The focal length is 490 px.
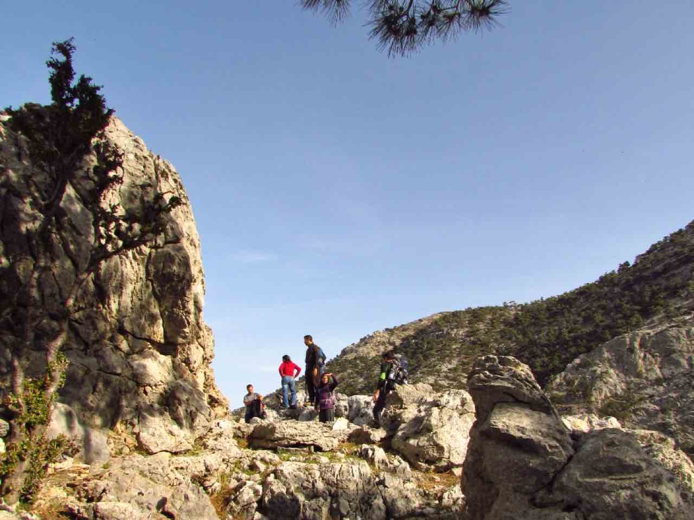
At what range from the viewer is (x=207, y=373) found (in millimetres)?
15445

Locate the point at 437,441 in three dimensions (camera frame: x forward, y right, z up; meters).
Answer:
(12.12, 2.21, -4.44)

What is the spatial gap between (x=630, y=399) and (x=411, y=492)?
49.1ft

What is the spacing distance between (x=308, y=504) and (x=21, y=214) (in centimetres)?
892

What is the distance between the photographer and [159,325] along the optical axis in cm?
1365

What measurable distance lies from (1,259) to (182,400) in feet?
17.1

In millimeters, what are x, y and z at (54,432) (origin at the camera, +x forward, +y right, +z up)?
(9398, -5561, -3288)

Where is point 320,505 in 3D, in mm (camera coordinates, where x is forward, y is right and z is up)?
(9406, -511, -4663)

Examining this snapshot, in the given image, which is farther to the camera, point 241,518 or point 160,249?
point 160,249

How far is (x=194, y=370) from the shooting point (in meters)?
14.6

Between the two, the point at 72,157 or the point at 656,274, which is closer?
the point at 72,157

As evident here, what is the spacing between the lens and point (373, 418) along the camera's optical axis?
15461mm

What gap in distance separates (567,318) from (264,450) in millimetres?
32736

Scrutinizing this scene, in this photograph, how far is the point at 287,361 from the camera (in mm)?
16531

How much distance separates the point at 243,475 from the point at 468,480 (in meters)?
4.90

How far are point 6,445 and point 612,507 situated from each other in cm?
901

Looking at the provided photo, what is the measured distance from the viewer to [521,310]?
156 feet

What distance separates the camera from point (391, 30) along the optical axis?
1049cm

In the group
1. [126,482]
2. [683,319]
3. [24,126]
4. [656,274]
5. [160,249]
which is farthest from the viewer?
[656,274]

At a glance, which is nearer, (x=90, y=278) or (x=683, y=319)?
(x=90, y=278)

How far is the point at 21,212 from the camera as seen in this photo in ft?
36.9

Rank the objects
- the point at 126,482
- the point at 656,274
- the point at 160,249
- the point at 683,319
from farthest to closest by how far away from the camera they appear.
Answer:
the point at 656,274 → the point at 683,319 → the point at 160,249 → the point at 126,482

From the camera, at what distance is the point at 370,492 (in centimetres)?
979
